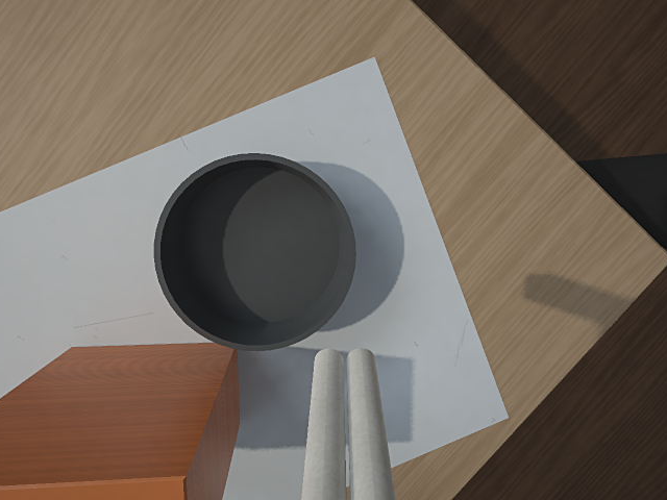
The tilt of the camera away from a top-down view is 10 degrees.
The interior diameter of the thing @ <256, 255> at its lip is 8.8 cm.
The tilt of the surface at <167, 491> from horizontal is 0 degrees.
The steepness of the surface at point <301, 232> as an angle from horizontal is 0 degrees.
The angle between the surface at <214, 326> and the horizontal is 88 degrees.
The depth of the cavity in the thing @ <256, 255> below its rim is 2.9 cm.
